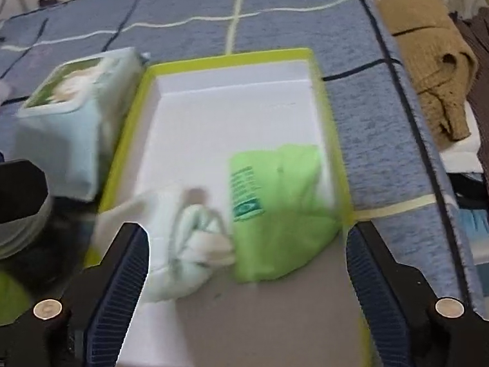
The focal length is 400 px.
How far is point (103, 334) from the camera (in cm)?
7.4
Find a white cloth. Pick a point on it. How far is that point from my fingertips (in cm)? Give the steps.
Where the fingertips would meet: pixel (247, 236), depth ≈ 12.9 cm
White cloth: pixel (190, 242), depth ≈ 21.3 cm
Forward = object depth − fingertip depth = 21.3 − 12.9 = 8.4 cm
Right of the fingertips ≈ -3.1 cm
Down from the fingertips ≈ 2.8 cm
Straight-line distance = √(forward² + right² + down²) = √(8.4² + (-3.1)² + 2.8²) = 9.4 cm
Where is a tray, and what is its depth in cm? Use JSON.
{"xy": [290, 336], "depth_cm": 19.6}
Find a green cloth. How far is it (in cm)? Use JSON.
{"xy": [283, 225], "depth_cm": 23.8}
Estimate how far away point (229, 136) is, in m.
0.327
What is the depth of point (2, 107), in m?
0.418
